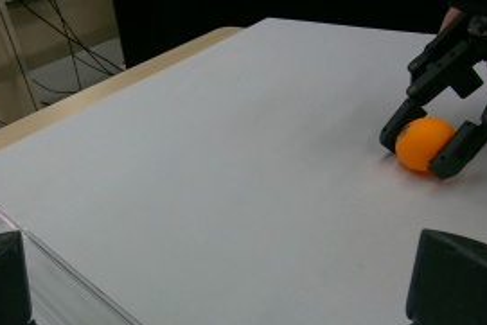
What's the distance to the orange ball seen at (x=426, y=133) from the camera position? Somewhere near 29.0cm.
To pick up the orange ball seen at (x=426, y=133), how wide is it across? 2.8cm or so.
